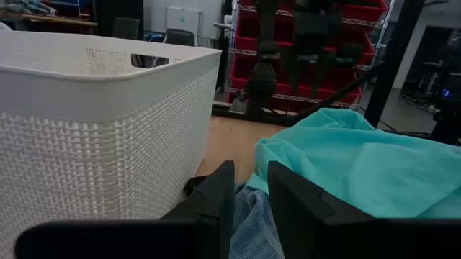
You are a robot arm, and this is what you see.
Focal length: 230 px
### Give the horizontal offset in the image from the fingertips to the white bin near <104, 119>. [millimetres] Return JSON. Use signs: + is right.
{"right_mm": -73}

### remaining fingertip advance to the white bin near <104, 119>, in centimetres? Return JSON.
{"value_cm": 1.3}

